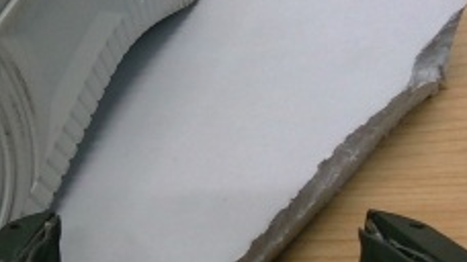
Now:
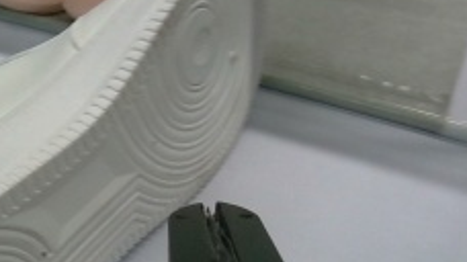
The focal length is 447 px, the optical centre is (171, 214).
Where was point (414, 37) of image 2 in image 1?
out of view
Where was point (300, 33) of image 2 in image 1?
out of view
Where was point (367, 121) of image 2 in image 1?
out of view
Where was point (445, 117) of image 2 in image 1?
out of view
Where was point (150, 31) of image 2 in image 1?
out of view
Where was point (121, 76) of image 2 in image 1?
out of view
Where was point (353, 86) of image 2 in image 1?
out of view
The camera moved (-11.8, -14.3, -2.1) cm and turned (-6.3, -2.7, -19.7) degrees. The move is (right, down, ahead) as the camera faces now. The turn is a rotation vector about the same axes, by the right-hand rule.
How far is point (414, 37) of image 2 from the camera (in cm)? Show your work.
Match in image 1: out of view, so can't triangulate
Depth by eye ~ 32.7 cm
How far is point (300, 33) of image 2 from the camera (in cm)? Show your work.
Match in image 1: out of view, so can't triangulate
Depth by eye ~ 34.4 cm
